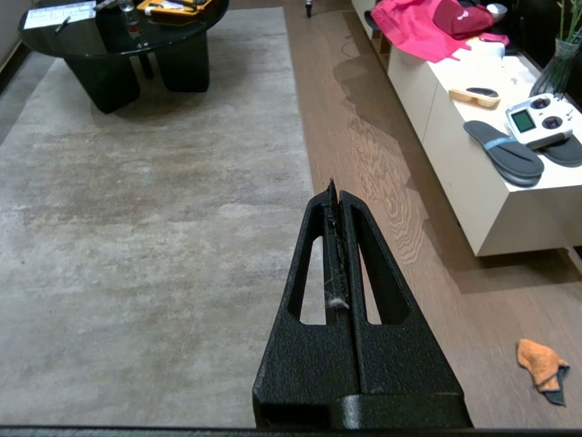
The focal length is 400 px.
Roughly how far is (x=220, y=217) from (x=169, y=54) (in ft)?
3.21

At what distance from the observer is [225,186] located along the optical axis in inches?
63.94

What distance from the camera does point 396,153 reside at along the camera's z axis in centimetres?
171.9

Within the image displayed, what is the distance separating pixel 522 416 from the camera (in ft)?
3.29

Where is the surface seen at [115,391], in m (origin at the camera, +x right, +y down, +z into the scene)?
(-0.496, 0.488, 1.100)

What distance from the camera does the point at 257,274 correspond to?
133.5 centimetres

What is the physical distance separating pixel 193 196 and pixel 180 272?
362mm

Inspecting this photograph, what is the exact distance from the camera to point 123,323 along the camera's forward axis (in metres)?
1.24

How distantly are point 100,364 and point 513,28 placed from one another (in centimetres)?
196.8

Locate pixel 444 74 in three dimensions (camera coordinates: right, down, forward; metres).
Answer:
(0.546, -0.509, 1.375)

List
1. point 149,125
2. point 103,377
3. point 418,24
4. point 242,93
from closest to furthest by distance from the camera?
point 103,377 < point 418,24 < point 149,125 < point 242,93

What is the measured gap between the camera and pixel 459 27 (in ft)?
5.08

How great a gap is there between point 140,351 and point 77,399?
197 mm

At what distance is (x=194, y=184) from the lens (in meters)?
1.64

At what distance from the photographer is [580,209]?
3.577 feet

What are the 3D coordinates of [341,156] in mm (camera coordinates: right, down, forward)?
(222, -268, 1719)

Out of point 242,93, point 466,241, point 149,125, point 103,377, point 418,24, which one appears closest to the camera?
point 103,377

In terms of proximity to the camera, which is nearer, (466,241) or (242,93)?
(466,241)

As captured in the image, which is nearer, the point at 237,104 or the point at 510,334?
the point at 510,334

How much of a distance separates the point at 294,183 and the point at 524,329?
96.6 cm

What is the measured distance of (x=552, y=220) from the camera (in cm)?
111.3

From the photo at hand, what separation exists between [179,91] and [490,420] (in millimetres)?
1982

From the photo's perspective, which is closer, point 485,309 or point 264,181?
point 485,309
